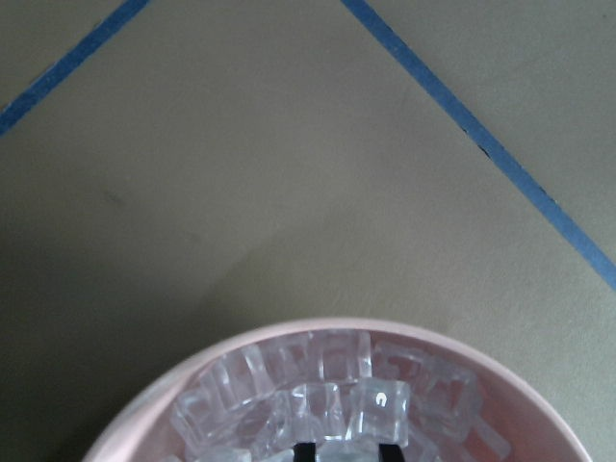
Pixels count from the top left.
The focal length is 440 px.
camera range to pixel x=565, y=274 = 254 millimeters.
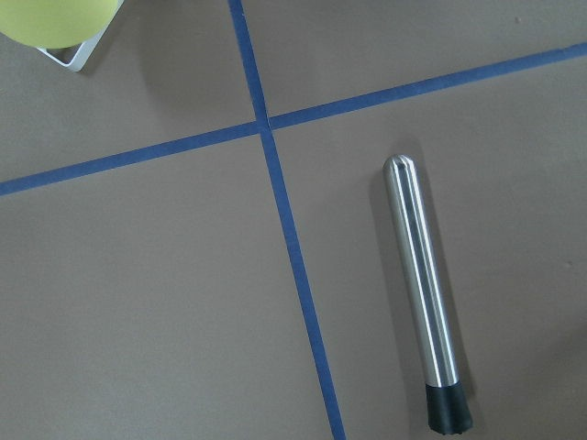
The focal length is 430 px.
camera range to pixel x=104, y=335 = 335 millimeters.
